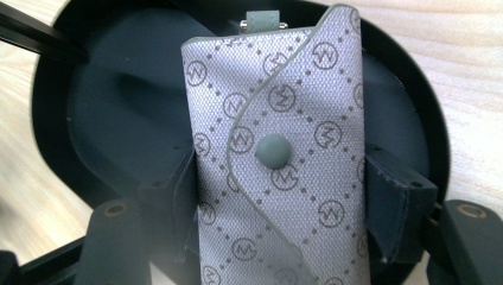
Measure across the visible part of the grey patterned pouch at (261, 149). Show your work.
Physical span ≈ 5.2 cm
Opposite edges: (198, 154), (363, 143)
Span in pixels = sqrt((363 - 198)^2 + (154 - 143)^2) = 165 px
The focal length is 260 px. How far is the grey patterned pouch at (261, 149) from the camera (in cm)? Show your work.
Distance = focal length * physical span / span in pixels = 260 * 5.2 / 165 = 8.2 cm
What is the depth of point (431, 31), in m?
0.120
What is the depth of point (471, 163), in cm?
10.8
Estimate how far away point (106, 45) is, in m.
0.222
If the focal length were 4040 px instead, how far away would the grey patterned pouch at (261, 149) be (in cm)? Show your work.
Distance = focal length * physical span / span in pixels = 4040 * 5.2 / 165 = 127.3 cm
